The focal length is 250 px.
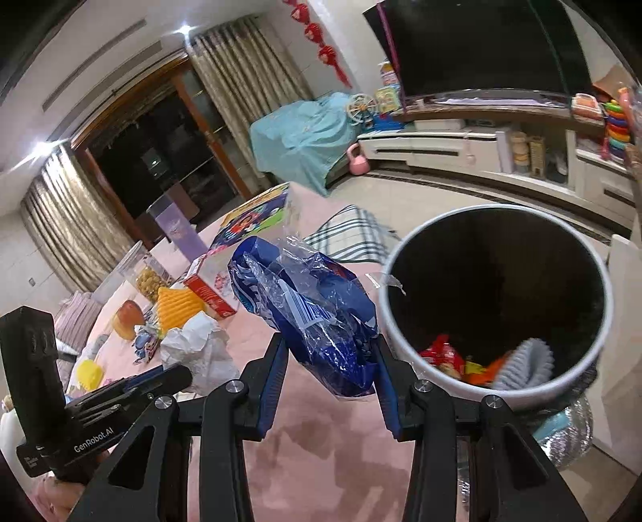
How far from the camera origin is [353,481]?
0.399 ft

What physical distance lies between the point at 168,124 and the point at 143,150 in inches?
19.68

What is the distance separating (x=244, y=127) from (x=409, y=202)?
6.442 ft

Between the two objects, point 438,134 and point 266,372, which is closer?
point 266,372

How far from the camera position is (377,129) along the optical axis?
5.198 feet

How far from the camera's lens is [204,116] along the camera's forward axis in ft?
6.97

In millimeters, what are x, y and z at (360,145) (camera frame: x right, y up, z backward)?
(267, 1034, -1758)

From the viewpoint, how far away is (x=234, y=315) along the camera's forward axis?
328mm

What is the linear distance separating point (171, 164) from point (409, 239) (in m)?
3.76

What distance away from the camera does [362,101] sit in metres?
1.53

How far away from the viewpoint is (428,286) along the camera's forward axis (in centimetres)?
24.9

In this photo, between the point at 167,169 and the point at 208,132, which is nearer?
the point at 208,132

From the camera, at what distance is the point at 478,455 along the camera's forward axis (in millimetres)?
50

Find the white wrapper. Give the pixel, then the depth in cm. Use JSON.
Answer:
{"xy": [201, 349], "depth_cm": 15.2}

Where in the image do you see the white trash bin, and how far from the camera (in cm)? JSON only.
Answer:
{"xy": [495, 288], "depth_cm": 25.2}

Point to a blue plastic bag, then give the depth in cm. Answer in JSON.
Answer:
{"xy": [309, 309], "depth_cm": 10.4}

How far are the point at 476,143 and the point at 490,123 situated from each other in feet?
0.52

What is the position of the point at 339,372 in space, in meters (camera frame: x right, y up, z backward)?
(0.005, -0.037, -0.090)

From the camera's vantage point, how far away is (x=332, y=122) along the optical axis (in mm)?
1676

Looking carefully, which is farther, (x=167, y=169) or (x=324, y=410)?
(x=167, y=169)
